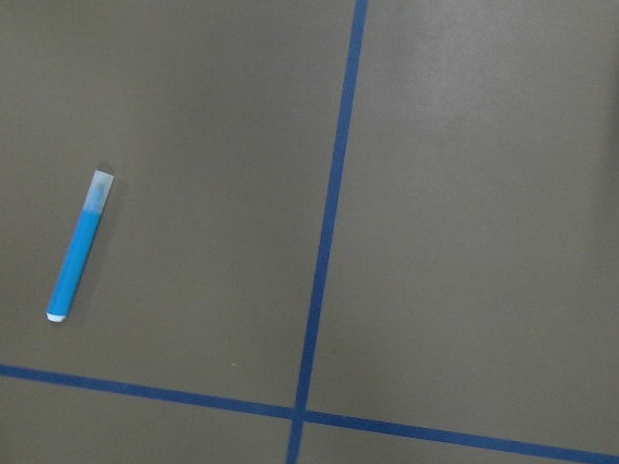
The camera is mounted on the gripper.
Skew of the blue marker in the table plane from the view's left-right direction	70°
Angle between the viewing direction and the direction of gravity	6°
